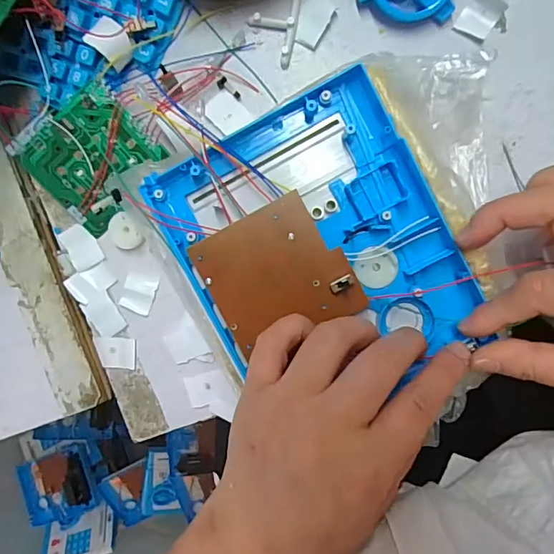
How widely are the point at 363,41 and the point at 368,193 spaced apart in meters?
0.101

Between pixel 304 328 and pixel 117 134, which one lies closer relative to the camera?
pixel 304 328

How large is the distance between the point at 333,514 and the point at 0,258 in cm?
24.7

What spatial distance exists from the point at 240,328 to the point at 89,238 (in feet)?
0.401

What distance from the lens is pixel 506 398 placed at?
0.343 m

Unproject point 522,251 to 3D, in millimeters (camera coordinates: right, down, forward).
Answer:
(149, -15, 278)

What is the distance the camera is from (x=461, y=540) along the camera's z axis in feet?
0.687

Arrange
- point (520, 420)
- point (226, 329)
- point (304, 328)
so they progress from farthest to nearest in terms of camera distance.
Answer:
1. point (520, 420)
2. point (226, 329)
3. point (304, 328)

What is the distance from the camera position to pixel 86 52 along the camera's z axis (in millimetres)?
280

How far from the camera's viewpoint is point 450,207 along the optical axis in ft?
0.787

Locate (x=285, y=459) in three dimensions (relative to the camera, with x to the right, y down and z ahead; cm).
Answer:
(0.4, 8.1, 20.5)

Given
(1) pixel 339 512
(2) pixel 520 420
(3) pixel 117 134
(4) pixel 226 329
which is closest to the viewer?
(1) pixel 339 512

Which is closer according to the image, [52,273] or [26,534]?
[52,273]

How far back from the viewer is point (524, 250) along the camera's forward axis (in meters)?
0.277

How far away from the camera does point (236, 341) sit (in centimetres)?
25.2

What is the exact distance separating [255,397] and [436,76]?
204 mm

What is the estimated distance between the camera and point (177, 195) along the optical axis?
0.825 ft

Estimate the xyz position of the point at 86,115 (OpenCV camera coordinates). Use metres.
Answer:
(-0.115, -0.097, 0.276)

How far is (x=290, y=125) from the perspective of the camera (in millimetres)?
244

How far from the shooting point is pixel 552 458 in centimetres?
23.0

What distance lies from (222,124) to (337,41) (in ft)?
0.279

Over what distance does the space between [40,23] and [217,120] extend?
4.63 inches
